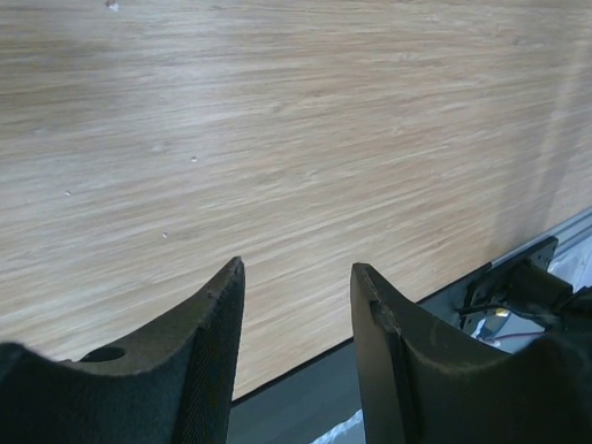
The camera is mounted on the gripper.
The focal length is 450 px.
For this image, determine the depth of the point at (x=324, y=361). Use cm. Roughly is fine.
I'd estimate 38 cm.
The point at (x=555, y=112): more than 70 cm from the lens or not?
no
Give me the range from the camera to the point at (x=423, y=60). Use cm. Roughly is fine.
Its depth is about 29 cm.
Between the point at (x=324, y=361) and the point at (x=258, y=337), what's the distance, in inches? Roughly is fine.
Straight line: 4 in.
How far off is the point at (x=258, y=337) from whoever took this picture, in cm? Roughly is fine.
The point at (x=258, y=337) sits about 32 cm away.
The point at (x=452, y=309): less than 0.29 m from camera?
no
